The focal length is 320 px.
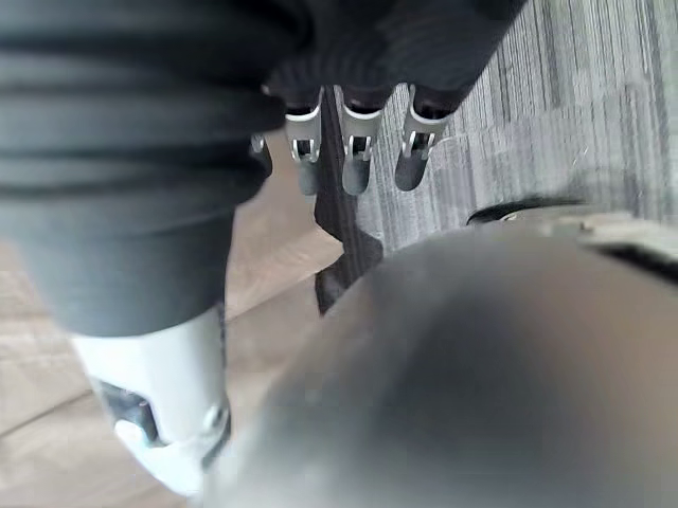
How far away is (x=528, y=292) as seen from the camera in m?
0.085

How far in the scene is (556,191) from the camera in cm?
56.2

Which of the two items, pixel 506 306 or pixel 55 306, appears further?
pixel 506 306

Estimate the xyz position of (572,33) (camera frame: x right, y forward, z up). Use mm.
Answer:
(397, 514, 383)

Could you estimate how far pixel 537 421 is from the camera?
0.198 ft

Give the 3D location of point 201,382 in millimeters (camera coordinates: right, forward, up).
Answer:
(-31, 76, -28)

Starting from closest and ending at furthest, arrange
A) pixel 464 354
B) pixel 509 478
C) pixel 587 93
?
1. pixel 509 478
2. pixel 464 354
3. pixel 587 93

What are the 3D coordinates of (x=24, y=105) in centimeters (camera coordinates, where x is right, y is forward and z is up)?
(-4.2, 4.3, 2.2)

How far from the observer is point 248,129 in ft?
0.187

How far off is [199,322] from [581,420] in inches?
3.11

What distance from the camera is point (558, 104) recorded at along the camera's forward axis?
539 mm

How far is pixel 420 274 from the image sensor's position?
0.090 meters

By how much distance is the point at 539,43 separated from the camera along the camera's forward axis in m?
0.541

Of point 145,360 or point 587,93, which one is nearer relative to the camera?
point 145,360

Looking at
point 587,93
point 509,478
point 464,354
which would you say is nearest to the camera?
point 509,478

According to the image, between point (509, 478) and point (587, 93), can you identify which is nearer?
point (509, 478)

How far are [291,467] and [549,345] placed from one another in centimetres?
6.3

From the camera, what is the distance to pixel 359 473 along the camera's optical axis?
6.1 centimetres

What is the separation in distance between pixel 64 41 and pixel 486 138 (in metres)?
0.696

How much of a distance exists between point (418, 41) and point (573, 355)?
7.5 cm

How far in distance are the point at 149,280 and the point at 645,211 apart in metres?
0.686

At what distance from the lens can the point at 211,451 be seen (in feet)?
0.275

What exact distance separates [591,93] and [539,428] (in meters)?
0.673
